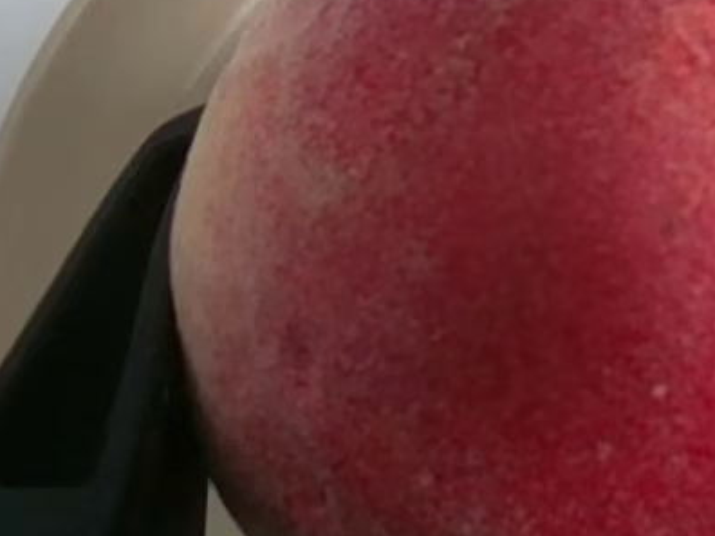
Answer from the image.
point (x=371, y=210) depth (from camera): 7.1 cm.
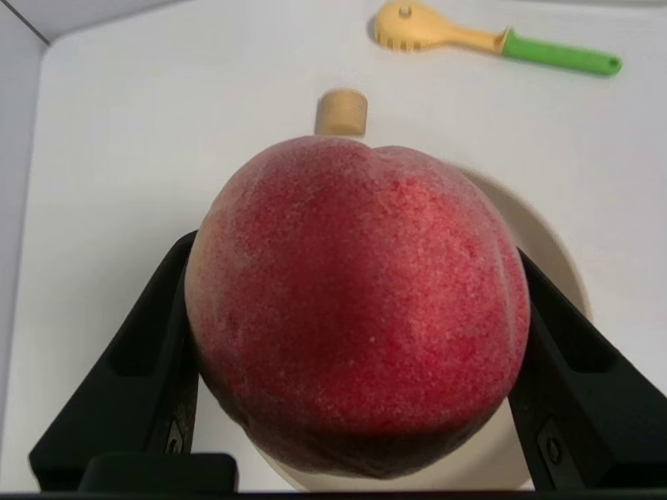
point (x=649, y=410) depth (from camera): 7.2 cm.
